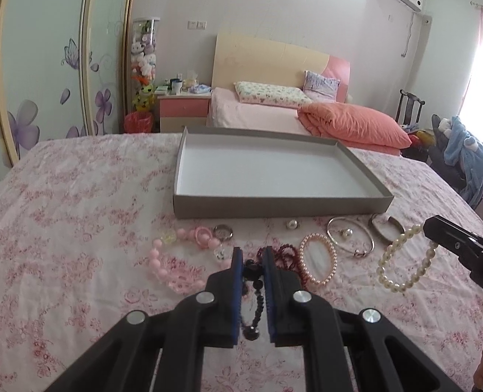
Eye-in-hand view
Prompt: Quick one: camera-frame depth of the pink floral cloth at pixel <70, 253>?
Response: 19.4 centimeters

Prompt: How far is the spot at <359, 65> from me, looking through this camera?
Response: 211.3 centimeters

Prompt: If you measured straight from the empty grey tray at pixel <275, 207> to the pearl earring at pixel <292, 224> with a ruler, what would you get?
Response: 3.0 centimeters

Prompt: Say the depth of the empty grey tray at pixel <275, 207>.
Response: 27.3 centimeters

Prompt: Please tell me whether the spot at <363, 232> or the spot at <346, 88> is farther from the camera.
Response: the spot at <346, 88>

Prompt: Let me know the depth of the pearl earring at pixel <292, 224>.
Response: 27.1 centimeters

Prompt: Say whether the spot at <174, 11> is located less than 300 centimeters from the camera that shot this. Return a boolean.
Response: true

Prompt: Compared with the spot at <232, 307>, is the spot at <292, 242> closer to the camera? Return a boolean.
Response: false

